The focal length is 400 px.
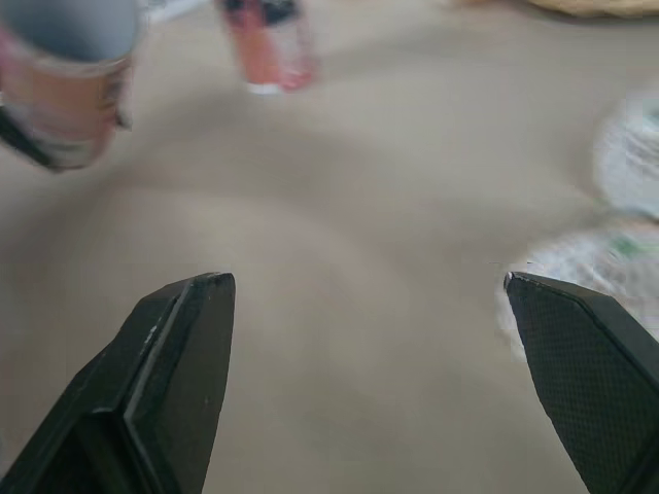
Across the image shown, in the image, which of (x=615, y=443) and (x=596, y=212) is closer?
(x=615, y=443)

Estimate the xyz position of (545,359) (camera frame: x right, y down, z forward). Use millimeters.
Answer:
(45, 23, 84)

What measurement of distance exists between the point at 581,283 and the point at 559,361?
0.335ft

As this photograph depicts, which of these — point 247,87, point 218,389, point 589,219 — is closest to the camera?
point 218,389

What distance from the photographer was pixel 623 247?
0.565ft

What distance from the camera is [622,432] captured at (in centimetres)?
6.2

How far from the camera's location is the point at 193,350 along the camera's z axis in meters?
0.067

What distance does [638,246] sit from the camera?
0.171 meters

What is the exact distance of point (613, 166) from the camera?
0.671 ft

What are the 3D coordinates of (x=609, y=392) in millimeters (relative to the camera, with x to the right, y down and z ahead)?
(45, 23, 65)

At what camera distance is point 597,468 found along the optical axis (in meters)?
0.068

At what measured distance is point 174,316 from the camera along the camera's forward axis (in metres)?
0.069

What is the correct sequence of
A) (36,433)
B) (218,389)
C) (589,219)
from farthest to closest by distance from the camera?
(589,219), (218,389), (36,433)

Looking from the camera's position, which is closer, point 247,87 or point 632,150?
point 632,150

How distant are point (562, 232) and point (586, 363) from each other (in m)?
0.132

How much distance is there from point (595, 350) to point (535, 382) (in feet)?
0.078

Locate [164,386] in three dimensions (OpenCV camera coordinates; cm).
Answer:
(-2.4, 2.0, 5.8)

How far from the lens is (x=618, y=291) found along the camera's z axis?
158 mm

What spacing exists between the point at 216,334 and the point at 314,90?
0.310m

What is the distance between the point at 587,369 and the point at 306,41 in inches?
14.07

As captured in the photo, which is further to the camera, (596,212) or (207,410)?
(596,212)

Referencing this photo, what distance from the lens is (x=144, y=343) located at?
0.062 meters

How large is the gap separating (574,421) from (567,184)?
162 millimetres
